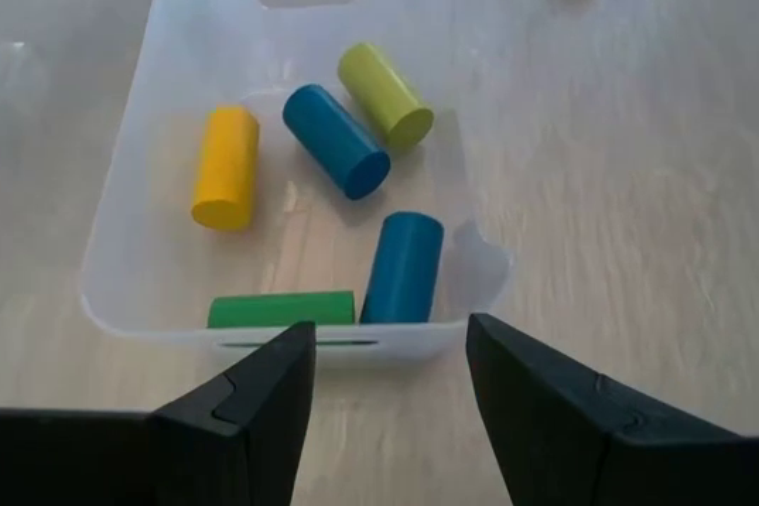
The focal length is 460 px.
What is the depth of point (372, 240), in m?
0.236
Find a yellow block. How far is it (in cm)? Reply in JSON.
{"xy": [224, 190], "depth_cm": 21.8}
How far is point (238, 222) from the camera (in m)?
0.230
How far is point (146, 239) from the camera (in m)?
0.214
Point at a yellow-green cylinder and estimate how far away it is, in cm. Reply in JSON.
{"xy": [396, 110], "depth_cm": 23.0}
